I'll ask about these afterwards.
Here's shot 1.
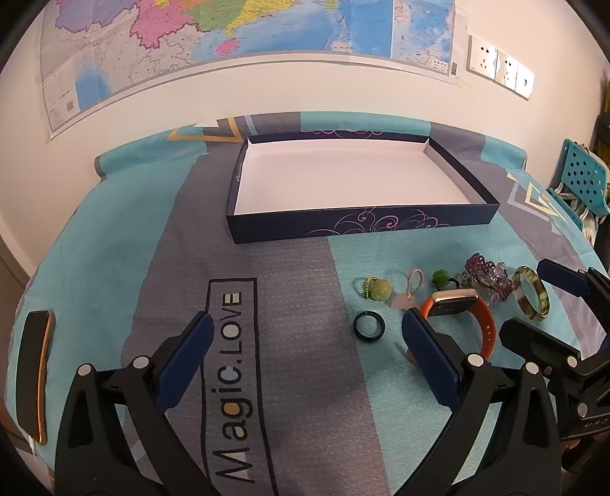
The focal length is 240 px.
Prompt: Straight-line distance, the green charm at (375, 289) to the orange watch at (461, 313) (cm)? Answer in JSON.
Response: {"value_cm": 7.7}

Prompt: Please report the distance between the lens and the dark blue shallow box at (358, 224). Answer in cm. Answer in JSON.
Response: {"value_cm": 20.0}

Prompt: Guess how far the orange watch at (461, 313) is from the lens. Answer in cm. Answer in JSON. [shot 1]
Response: {"value_cm": 15.0}

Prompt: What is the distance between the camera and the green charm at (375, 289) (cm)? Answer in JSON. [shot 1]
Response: {"value_cm": 16.0}

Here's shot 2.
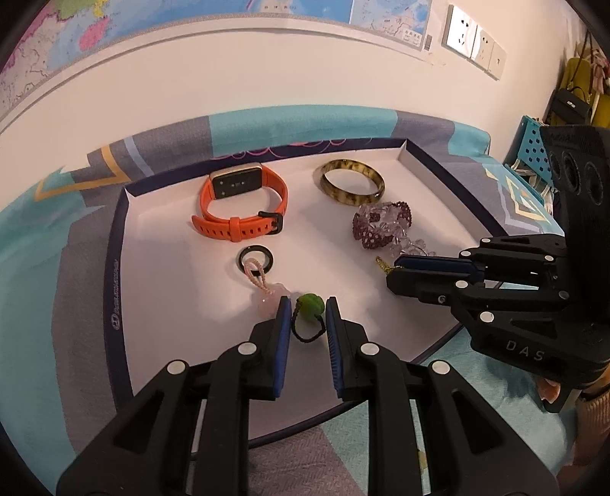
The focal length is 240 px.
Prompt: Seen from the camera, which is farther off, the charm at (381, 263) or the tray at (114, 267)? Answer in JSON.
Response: {"value": "charm"}

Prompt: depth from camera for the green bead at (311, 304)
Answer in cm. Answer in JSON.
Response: {"value_cm": 12.3}

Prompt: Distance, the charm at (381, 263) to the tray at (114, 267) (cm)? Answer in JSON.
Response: {"value_cm": 17.4}

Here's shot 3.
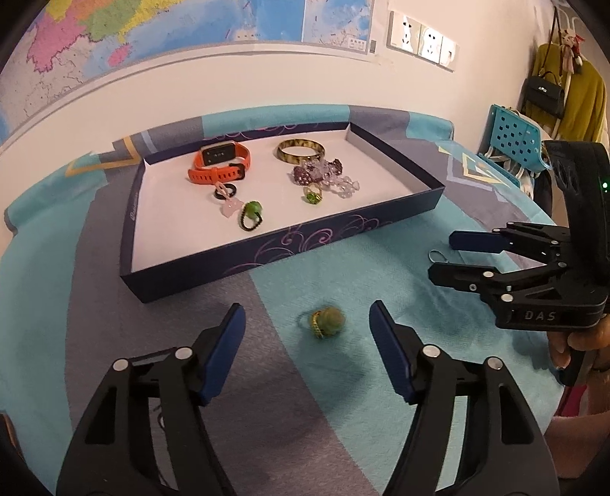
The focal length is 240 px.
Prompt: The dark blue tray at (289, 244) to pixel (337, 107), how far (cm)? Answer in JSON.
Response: {"value_cm": 31.9}

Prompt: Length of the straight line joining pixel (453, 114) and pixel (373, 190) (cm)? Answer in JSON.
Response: {"value_cm": 54.2}

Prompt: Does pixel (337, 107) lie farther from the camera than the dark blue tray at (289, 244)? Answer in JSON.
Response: {"value": true}

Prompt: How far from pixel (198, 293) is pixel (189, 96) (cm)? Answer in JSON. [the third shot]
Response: {"value_cm": 28.8}

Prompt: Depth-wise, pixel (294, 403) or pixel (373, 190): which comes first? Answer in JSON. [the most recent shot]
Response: {"value": "pixel (294, 403)"}

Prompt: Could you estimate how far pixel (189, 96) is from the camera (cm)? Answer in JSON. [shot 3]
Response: {"value_cm": 25.6}

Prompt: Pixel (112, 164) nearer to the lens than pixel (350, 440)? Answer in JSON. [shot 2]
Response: {"value": false}

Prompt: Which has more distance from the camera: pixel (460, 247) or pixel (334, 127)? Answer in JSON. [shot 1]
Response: {"value": "pixel (334, 127)"}

